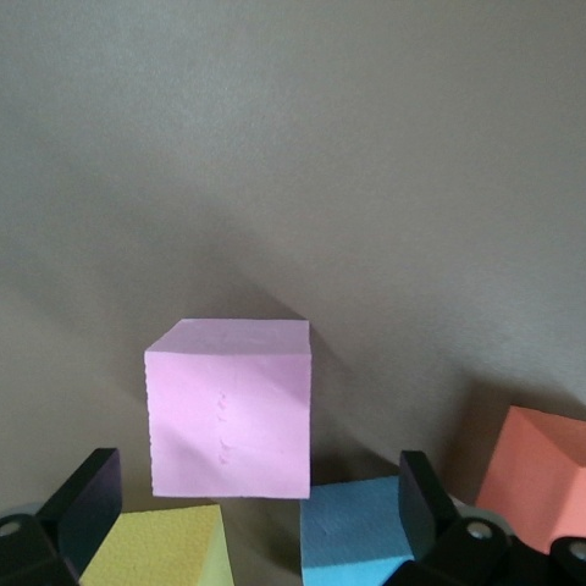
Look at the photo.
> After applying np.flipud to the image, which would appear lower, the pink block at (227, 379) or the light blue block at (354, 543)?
the pink block
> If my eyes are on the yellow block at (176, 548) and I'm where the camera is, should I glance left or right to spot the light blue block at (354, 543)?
right
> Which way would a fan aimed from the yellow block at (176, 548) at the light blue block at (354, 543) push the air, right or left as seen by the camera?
right
